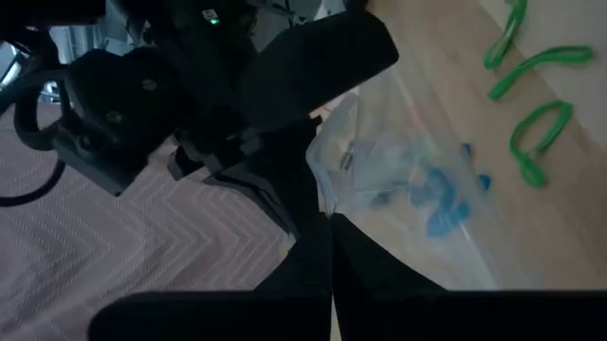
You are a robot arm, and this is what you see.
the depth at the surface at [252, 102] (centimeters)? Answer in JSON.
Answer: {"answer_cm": 12}
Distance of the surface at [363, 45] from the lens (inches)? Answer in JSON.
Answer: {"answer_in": 4}
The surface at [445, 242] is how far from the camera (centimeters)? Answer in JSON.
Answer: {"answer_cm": 31}
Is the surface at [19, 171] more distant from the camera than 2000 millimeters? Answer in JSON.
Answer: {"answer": false}
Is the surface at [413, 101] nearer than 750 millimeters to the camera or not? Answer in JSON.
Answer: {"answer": true}
